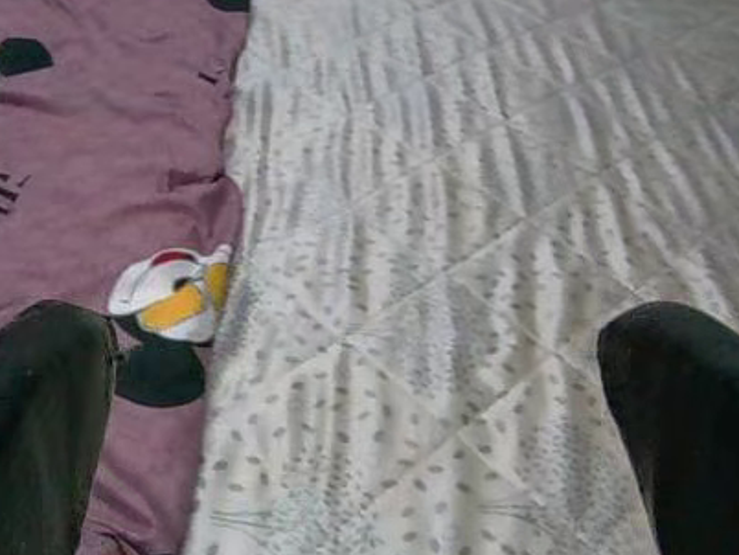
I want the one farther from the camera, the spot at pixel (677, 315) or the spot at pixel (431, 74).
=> the spot at pixel (431, 74)
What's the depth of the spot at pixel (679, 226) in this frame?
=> 0.612 m
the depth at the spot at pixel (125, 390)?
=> 0.414 m
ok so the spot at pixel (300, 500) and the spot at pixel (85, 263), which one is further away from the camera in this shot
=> the spot at pixel (85, 263)
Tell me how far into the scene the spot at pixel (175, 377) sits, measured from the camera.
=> 0.428 m
